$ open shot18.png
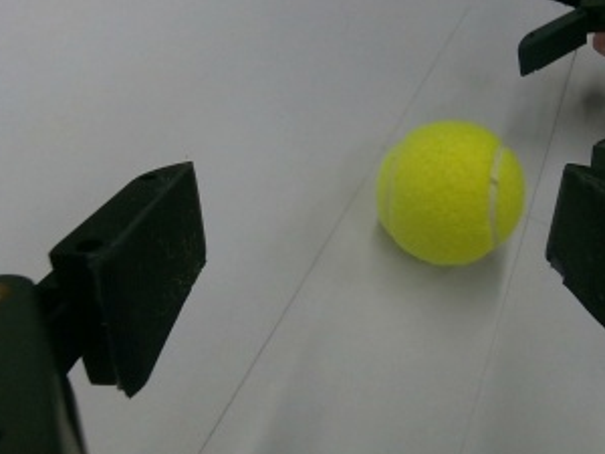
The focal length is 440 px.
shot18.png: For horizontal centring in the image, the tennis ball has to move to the left.
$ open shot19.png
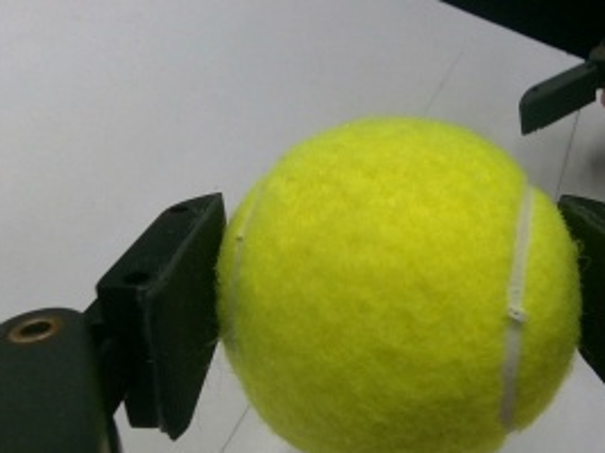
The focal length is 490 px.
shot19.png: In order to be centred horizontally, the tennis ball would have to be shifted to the left.
